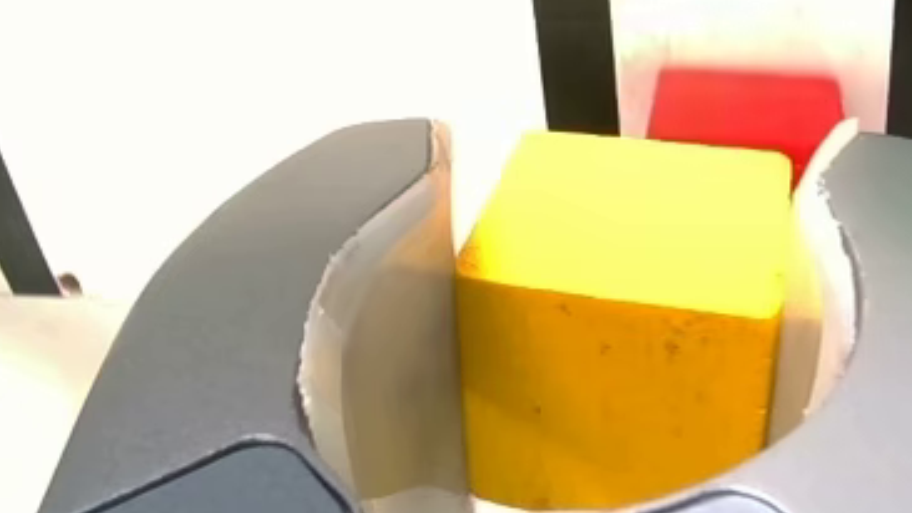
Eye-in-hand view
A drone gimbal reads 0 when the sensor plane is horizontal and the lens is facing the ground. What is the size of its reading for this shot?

36°

